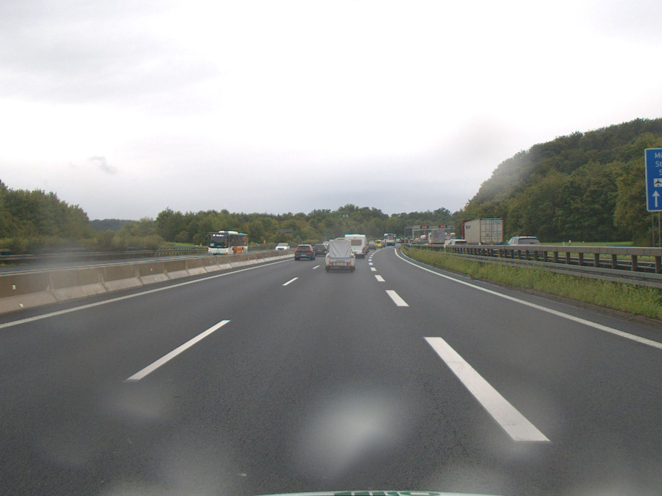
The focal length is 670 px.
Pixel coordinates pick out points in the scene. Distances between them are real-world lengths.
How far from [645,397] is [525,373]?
1.57 meters

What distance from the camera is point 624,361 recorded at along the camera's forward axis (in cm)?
893

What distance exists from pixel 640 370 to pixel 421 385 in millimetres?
3019

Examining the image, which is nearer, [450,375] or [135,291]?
[450,375]

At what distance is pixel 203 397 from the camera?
688cm

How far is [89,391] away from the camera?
7.03m

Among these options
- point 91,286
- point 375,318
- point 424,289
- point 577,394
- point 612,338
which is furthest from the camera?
point 424,289

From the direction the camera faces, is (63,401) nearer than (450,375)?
Yes

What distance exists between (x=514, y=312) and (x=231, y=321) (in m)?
6.54

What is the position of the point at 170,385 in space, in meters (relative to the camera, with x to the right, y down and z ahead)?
(-1.76, 1.44, 7.37)

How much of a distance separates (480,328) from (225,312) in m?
5.99

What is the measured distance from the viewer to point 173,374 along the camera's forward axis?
790cm

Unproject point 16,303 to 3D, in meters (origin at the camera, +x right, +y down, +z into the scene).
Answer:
(-6.99, 1.18, 15.09)

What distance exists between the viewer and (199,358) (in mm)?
9212

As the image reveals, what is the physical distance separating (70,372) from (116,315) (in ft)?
22.6

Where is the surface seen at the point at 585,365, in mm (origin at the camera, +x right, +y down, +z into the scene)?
(3324, 1463, 8642)

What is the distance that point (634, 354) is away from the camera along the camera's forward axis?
950cm

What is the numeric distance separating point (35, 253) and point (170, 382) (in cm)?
4579

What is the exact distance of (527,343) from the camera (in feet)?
34.8

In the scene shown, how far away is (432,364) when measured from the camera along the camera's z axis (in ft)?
28.6

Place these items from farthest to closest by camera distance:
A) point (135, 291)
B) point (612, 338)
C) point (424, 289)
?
point (424, 289), point (135, 291), point (612, 338)

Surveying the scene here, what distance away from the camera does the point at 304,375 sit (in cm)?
784

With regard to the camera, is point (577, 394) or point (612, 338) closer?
point (577, 394)
